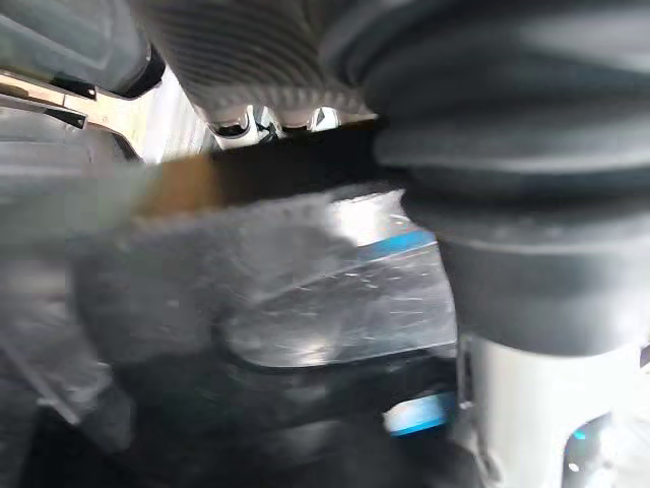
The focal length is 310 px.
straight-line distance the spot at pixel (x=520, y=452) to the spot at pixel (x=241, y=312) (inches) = 3.8
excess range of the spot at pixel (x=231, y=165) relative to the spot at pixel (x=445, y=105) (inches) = 1.3
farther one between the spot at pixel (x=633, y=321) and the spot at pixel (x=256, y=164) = spot at pixel (x=256, y=164)
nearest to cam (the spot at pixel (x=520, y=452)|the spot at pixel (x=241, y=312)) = spot at pixel (x=520, y=452)
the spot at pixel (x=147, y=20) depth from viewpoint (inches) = 2.8
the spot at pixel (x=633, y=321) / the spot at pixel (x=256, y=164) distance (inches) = 3.5
